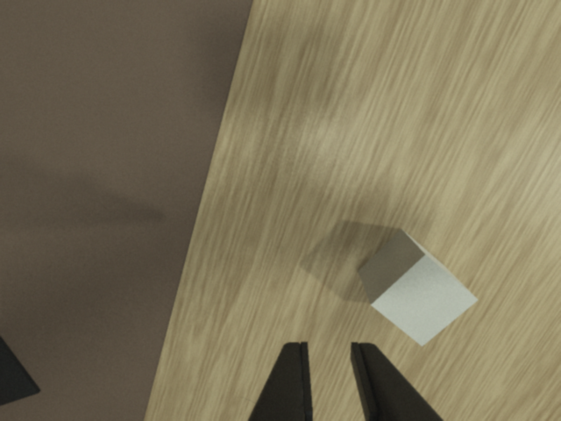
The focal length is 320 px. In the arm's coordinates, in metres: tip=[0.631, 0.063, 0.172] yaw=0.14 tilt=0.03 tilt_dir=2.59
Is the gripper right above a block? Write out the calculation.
Block: pixel (414, 288)
Where the gripper would land: (314, 239)
Offset right in the image ≈ 0.040 m
Offset up in the image ≈ -0.009 m
Image right, in the arm's axes = (cos(yaw), sin(yaw)) = (cos(0.14), sin(0.14)) = (0.990, 0.140)
Image up, in the arm's axes = (-sin(yaw), cos(yaw)) = (-0.140, 0.990)
Move = offset right × image right + offset up × image up = 0.040 × (0.990, 0.140) + (-0.009) × (-0.140, 0.990) = (0.041, -0.003) m
Target = tip + move = (0.631, 0.063) + (0.041, -0.003) = (0.672, 0.060) m
Distance to move = √(0.041² + (-0.003)²) = 0.041 m
Lined up (within 0.02 m)? 0.041 ≥ 0.02, so no
